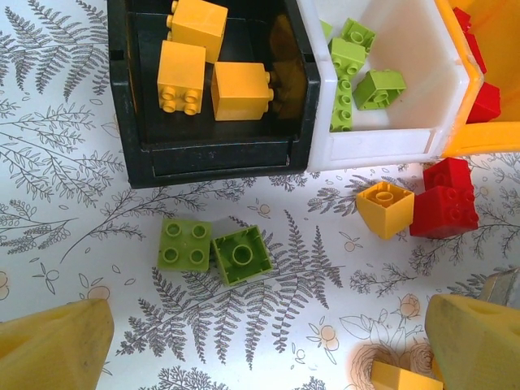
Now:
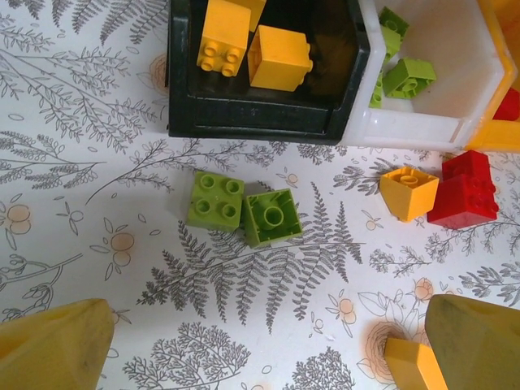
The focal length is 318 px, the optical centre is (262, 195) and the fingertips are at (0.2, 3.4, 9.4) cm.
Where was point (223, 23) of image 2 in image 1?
[177, 67]
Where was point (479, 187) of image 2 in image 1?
[456, 197]
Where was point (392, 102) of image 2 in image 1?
[365, 115]
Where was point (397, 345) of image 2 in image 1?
[381, 369]
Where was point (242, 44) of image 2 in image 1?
[198, 85]
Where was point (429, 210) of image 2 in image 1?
[410, 224]
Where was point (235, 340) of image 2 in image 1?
[215, 380]
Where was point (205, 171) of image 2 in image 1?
[174, 215]
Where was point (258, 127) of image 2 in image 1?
[220, 168]
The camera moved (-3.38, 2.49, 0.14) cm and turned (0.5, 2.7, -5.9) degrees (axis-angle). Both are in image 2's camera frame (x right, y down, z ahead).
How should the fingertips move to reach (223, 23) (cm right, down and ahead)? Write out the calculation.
Same point in image 1: (177, 67)
Lens distortion: small
Without the rotation = (177, 67) rotated by (-0.5, -2.7, 5.9) degrees = (175, 60)
Parallax in x = 175 - 223 = -48 px
Pixels from centre = 175 - 262 = -87 px
Depth = (focal length * move right - pixels from centre * move ahead) / parallax = (318 * (-3.38) - (-87) * 0.14) / (-48) = (-1074.84 - (-12.18)) / (-48) = -1062.66 / (-48) = 22.1 cm
Right of the camera: about -2.8 cm
Down from the camera: about -12.1 cm
Offset = (right, down, depth) - fingertips = (-2.8, -12.1, 22.1) - (0.2, 3.4, 9.4) = (-3.0, -15.5, 12.7) cm
If I closed now, would that point be between the fingertips? no
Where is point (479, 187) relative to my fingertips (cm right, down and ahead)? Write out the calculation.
Same point in image 1: (456, 197)
Lens distortion: small
Without the rotation = (456, 197) rotated by (-0.5, -2.7, 5.9) degrees = (435, 218)
Parallax in x = 435 - 479 = -44 px
Pixels from centre = 435 - 262 = 173 px
Depth = (focal length * move right - pixels from centre * move ahead) / parallax = (318 * (-3.38) - 173 * 0.14) / (-44) = (-1074.84 - 24.22) / (-44) = -1099.06 / (-44) = 25.0 cm
Right of the camera: about 17.3 cm
Down from the camera: about -0.7 cm
Offset = (right, down, depth) - fingertips = (17.3, -0.7, 25.0) - (0.2, 3.4, 9.4) = (17.1, -4.1, 15.6) cm
If I closed now, would that point be between the fingertips? no
